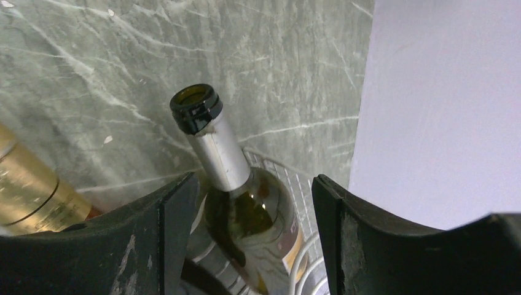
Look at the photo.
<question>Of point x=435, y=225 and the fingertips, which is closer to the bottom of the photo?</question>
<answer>point x=435, y=225</answer>
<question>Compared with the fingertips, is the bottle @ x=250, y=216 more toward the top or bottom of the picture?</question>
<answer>bottom</answer>
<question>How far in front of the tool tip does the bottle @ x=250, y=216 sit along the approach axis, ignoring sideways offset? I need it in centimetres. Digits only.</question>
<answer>0.5</answer>
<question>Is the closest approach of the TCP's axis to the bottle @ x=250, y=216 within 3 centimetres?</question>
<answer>no</answer>
